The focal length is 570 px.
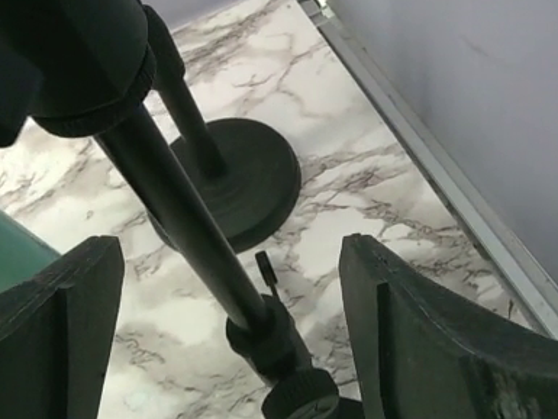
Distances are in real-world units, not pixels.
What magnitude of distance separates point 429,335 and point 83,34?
0.06 meters

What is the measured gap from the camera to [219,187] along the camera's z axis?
37.9cm

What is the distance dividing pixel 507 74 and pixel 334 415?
0.19 metres

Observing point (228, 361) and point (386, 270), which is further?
point (228, 361)

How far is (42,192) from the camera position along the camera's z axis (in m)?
0.44

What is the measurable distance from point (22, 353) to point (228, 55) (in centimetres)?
42.1

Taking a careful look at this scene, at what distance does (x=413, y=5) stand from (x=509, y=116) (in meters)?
0.10

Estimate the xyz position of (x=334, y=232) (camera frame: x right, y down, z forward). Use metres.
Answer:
(0.034, 0.014, 0.361)

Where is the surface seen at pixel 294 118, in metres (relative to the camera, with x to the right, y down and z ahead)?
(0.012, -0.068, 0.421)

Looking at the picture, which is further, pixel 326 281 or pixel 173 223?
pixel 326 281

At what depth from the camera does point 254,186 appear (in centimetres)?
37.6

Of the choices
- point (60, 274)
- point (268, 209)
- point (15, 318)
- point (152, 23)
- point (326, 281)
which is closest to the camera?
point (15, 318)

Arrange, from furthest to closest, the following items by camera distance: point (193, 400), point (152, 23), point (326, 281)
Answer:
point (326, 281), point (193, 400), point (152, 23)

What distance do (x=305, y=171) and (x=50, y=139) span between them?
0.23m

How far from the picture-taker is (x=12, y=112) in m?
0.06

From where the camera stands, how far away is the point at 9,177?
458mm

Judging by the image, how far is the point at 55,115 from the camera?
0.08m

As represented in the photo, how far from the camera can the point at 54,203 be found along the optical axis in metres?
0.43

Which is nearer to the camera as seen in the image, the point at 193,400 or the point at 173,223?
the point at 173,223

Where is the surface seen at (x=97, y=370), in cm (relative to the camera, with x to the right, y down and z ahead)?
(-4.1, 3.6, 12.8)

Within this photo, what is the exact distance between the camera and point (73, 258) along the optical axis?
12.2 cm

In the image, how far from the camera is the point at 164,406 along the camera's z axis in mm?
324

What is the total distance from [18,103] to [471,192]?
13.69 inches
